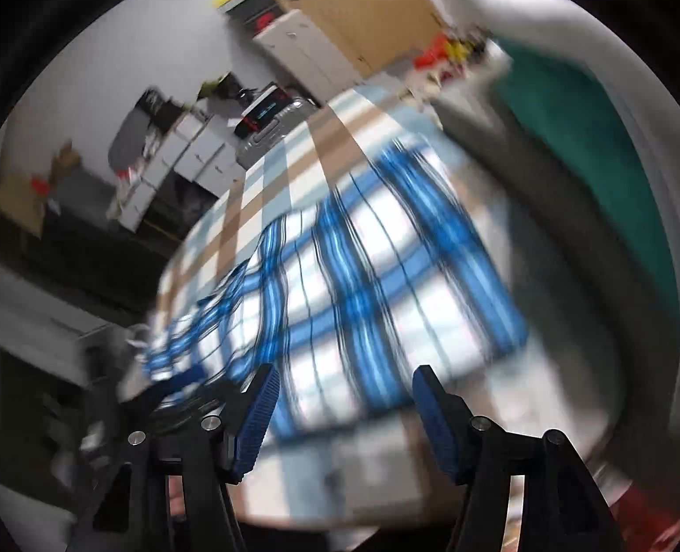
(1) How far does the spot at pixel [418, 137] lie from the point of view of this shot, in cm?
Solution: 26 cm.
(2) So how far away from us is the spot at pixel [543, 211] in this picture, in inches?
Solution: 5 in.
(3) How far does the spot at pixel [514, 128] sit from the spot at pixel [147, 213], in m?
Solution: 2.10 m.
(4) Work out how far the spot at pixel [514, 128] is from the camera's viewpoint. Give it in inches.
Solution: 5 in.
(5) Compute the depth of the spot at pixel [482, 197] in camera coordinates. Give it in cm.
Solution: 17 cm.
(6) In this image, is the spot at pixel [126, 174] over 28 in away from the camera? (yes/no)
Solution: Yes.
